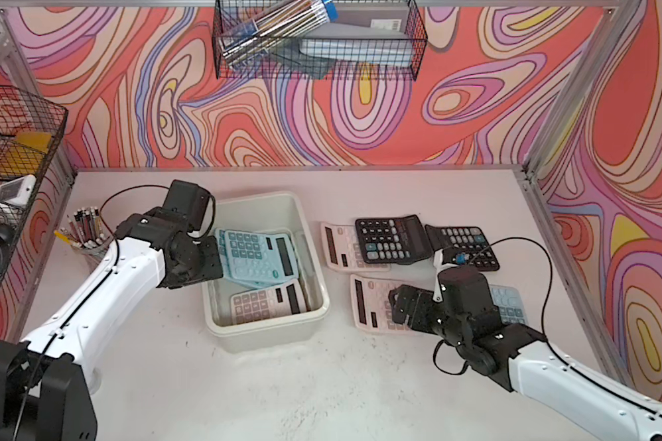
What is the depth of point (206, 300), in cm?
83.2
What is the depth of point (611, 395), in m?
0.50
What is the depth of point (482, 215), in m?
1.13
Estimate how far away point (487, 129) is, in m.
1.20
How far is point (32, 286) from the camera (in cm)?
105.8
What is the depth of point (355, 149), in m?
1.23
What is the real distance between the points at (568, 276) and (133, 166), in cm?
105.6
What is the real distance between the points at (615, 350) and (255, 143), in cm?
89.0
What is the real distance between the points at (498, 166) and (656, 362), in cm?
56.7
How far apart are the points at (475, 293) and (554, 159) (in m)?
0.71
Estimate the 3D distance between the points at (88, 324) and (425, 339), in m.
0.68
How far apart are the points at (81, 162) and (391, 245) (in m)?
0.80
